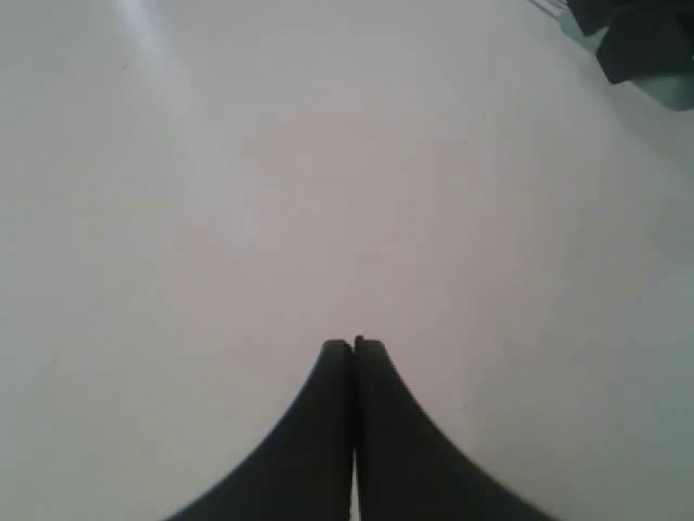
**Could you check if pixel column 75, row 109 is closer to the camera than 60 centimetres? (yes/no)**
yes

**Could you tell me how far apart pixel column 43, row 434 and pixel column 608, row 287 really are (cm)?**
I'd say 26.1 centimetres.

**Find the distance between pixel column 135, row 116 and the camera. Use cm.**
The depth is 39.4 centimetres.

